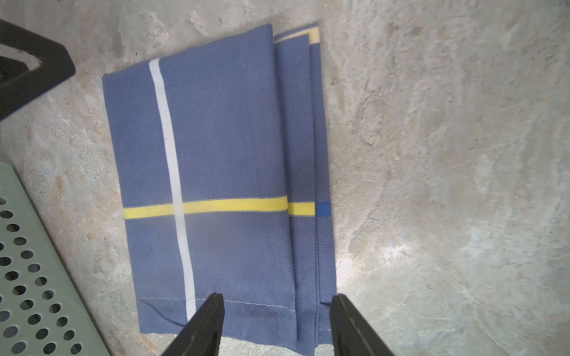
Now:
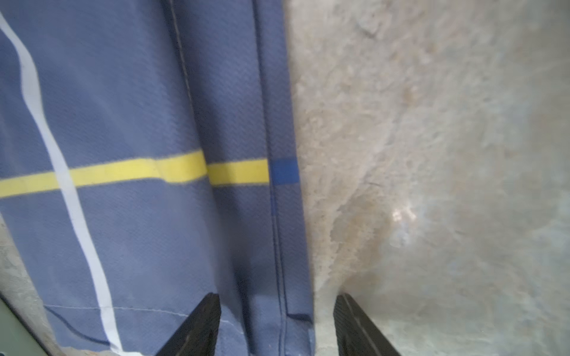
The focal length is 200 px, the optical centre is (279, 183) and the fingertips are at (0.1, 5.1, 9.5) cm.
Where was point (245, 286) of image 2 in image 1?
[296, 282]
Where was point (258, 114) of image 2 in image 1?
[311, 178]
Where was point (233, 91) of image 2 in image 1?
[298, 166]
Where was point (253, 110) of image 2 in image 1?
[309, 176]
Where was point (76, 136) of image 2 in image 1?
[195, 182]
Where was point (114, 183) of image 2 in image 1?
[214, 212]
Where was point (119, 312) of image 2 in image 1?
[199, 302]
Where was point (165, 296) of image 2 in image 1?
[237, 290]
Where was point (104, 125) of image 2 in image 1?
[219, 178]
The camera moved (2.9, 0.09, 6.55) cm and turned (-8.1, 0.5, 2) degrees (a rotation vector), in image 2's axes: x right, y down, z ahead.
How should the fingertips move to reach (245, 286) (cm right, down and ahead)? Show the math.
Match in image 1: (296, 282)
Lens distortion: small
Corrected for the turn = (296, 282) rotated by (8.1, -0.5, -2) degrees = (296, 248)
Shift in x = 296 - 245 = 51 px
Pixels from centre = 296 - 279 = 17 px
Depth = (focal length × move right - pixels from centre × move ahead) / shift = (200 × 2.9 - 17 × 6.55) / 51 = (580 - 111.35) / 51 = 468.65 / 51 = 9.2 cm
Right of the camera ≈ -1.5 cm
Down from the camera ≈ 4.4 cm
Offset = (right, down, depth) - fingertips = (-1.5, 4.4, 9.2) - (0.1, 5.1, 9.5) = (-1.6, -0.7, -0.3) cm
Would closing now pinch that exact spot? yes
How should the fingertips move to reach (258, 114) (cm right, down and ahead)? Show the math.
Match in image 1: (311, 178)
Lens distortion: small
Corrected for the turn = (311, 178) rotated by (8.1, -0.5, -2) degrees = (309, 148)
Shift in x = 309 - 258 = 51 px
Pixels from centre = 309 - 279 = 30 px
Depth = (focal length × move right - pixels from centre × move ahead) / shift = (200 × 2.9 - 30 × 6.55) / 51 = (580 - 196.5) / 51 = 383.5 / 51 = 7.5 cm
Right of the camera ≈ -0.8 cm
Down from the camera ≈ -2.4 cm
Offset = (right, down, depth) - fingertips = (-0.8, -2.4, 7.5) - (0.1, 5.1, 9.5) = (-0.9, -7.5, -2.0) cm
Would closing now pinch that exact spot? no
